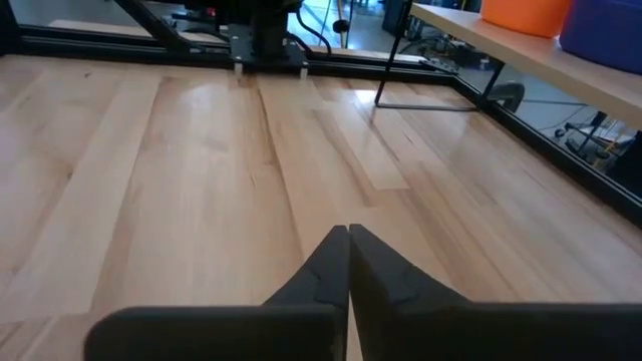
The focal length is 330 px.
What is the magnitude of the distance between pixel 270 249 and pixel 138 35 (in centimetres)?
44.9

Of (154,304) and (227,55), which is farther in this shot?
(227,55)

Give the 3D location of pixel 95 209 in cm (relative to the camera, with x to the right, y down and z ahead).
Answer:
(-17.5, 2.0, 25.3)

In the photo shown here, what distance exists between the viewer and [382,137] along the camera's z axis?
42.7 cm

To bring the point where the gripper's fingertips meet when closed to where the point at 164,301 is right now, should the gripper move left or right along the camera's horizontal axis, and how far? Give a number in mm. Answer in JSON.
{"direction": "left", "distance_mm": 109}

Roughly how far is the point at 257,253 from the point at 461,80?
1.851 ft

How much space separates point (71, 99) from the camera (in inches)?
14.64

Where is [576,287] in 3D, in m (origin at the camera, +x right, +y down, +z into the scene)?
(0.218, 0.088, 0.275)

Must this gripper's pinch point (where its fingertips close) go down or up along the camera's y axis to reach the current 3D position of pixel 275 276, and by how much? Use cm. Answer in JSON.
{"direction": "down", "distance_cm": 4.8}

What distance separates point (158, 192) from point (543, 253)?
35.2 cm

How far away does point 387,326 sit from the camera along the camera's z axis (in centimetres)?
6.6

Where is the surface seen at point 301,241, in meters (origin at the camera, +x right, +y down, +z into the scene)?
(-0.015, 0.046, 0.263)

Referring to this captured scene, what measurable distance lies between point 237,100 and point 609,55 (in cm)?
39.6

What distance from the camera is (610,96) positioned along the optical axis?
0.706 feet

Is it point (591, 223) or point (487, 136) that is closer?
point (591, 223)

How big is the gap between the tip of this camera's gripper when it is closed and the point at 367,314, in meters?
0.032

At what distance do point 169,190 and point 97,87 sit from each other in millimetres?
226

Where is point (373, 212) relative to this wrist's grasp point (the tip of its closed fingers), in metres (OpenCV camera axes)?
(0.040, 0.008, 0.198)

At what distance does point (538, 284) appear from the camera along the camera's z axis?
0.888ft

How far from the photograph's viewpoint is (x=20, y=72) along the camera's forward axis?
400 millimetres

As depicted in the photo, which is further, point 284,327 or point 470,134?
point 470,134

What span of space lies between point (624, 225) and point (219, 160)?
0.451m

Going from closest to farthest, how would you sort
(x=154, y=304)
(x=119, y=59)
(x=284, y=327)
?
(x=284, y=327)
(x=154, y=304)
(x=119, y=59)

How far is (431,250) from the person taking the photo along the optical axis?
0.281 m

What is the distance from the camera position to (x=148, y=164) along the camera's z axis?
0.999 ft

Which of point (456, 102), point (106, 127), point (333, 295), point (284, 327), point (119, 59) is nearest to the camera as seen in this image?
point (284, 327)

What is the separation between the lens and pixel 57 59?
446mm
